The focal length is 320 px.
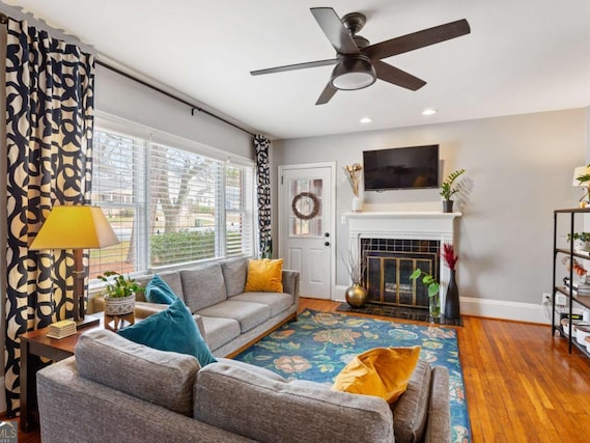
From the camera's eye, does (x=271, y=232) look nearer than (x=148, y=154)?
No

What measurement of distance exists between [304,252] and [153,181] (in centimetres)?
269

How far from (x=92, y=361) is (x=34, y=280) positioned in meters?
1.34

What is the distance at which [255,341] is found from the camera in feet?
10.1

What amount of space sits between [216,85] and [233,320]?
2.20 m

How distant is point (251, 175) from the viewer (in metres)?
4.75

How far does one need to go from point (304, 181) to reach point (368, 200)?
1060 millimetres

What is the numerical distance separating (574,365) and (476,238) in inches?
66.0

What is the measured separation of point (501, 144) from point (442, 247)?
1456 mm

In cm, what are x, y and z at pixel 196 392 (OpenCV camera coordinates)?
(-30, 53, 97)

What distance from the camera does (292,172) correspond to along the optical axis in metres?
5.13

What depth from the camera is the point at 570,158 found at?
3816mm

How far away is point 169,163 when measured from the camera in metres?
3.28

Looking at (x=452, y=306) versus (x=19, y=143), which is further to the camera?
(x=452, y=306)

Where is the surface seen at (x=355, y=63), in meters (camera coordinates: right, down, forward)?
(0.36, -0.95, 1.94)

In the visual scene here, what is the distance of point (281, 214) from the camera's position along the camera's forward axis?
17.0 feet

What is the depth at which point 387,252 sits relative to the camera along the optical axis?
453cm

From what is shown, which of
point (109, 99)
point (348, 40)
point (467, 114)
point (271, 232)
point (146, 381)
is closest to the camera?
point (146, 381)

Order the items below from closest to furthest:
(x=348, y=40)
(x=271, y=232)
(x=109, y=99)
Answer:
1. (x=348, y=40)
2. (x=109, y=99)
3. (x=271, y=232)

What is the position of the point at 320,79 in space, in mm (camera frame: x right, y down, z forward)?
(233, -1297, 2915)

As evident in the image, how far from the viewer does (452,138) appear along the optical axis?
4.26 metres

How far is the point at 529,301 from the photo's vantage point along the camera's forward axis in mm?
3986

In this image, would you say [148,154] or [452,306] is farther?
[452,306]
